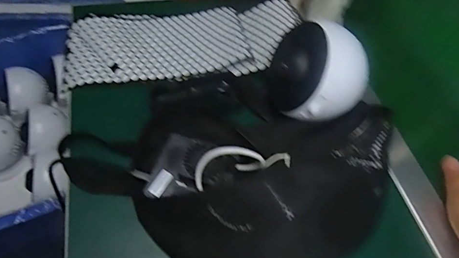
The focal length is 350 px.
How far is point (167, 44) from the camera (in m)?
0.465
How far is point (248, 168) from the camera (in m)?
0.303
